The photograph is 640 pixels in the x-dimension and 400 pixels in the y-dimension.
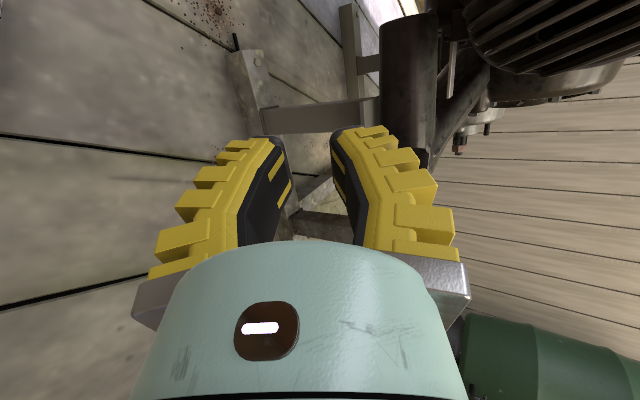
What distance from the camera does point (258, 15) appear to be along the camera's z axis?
1.097 ft

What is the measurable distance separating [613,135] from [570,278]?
0.72 m

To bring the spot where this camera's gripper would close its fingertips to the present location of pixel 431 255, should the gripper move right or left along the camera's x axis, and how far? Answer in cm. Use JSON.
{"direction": "right", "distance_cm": 3.2}

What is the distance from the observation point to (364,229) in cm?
7.2

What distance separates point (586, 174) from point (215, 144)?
5.587ft

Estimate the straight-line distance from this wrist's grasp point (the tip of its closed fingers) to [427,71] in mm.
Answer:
162

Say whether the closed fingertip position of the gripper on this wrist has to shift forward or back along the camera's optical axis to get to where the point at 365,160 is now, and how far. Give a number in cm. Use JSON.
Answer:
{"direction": "back", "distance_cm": 2.6}

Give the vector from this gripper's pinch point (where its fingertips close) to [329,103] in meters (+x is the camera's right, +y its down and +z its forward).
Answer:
(0.015, -0.093, 0.153)

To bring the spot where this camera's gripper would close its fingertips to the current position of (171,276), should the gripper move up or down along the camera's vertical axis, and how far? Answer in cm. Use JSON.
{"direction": "down", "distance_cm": 3.3}

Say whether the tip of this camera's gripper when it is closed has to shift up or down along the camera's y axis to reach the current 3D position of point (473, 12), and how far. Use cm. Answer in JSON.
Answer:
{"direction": "up", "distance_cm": 11.5}

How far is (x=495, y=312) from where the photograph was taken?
141.5 centimetres

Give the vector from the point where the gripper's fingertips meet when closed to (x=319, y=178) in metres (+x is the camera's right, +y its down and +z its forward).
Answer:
(0.004, -0.029, 0.371)

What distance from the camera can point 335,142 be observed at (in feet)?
0.35

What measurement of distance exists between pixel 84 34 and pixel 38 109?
7.0cm

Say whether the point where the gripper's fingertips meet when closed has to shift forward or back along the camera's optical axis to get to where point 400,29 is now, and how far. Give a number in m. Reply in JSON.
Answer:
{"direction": "forward", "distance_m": 0.080}

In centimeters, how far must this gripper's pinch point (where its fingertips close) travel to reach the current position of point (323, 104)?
18.0

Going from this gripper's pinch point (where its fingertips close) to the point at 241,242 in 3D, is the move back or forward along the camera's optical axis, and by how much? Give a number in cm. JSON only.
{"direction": "back", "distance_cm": 4.4}

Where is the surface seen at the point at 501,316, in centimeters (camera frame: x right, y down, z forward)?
(103.2, 66.2, 140.0)

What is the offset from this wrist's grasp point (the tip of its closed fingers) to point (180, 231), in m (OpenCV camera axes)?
(-0.038, 0.023, -0.042)

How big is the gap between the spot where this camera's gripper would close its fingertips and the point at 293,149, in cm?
32.4
